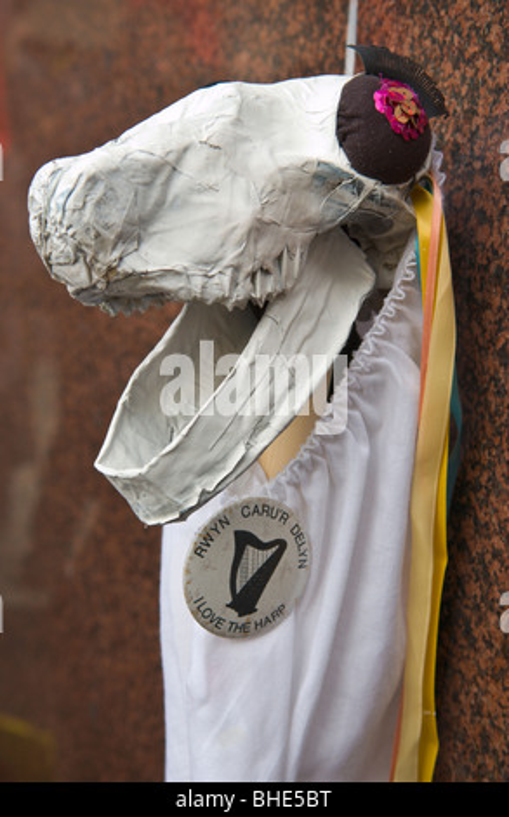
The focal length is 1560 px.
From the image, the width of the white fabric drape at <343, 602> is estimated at 12.3 cm.
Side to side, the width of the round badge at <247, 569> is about 7.1 cm.
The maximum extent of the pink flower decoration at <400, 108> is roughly 3.0 cm.
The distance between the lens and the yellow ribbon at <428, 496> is 77.3 cm.
